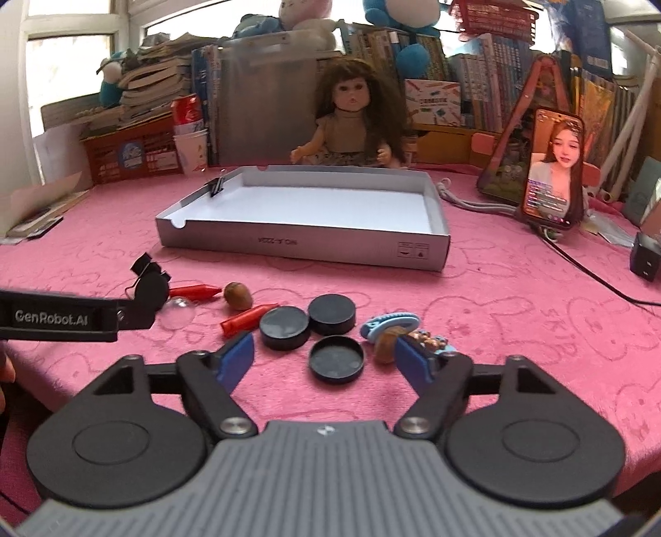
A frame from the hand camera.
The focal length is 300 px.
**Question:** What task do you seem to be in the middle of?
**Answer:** I seem to be about to pick up the small items on the table, perhaps to put them in the shallow box.

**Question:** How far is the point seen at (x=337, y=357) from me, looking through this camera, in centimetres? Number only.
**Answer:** 18.2

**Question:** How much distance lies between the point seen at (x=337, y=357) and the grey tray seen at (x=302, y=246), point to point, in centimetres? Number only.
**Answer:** 12.6

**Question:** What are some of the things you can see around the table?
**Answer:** I can see a shallow box, a doll, a phone, round black caps, red objects, books and plush toys.

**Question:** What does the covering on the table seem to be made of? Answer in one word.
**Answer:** Fabric

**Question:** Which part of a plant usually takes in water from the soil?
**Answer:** The roots

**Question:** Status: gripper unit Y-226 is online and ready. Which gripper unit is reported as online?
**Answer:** The gripper unit reported as online is Y-226.

